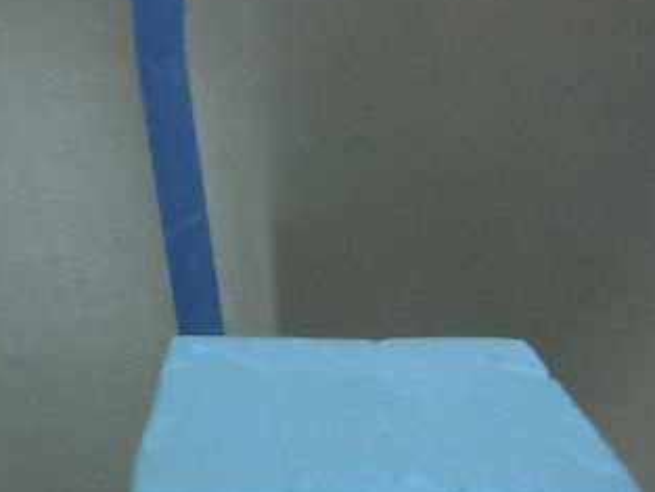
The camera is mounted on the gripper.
Where along the depth axis is the surface at (x=367, y=93), counting from the camera, in millimetres?
That's 199 mm.
Give the depth of the surface at (x=566, y=206) relative to the camera. (Unit: millimetres)
About 208 mm.
what depth is the surface at (x=446, y=112) at
(Unit: millimetres)
Roughly 201 mm from the viewpoint.
Guess how far the surface at (x=543, y=417) is from the lens. (Unit: millimetres)
I'd say 130 mm.
Kindly provide the distance between the surface at (x=461, y=38) and the surface at (x=566, y=206). (Unit: millimetres)
About 42 mm, straight-line.
What's the depth to the surface at (x=461, y=38), in millimetres?
I'd estimate 197 mm.
Give the depth of the surface at (x=563, y=285) relative to the camera. (Unit: millimetres)
That's 213 mm.
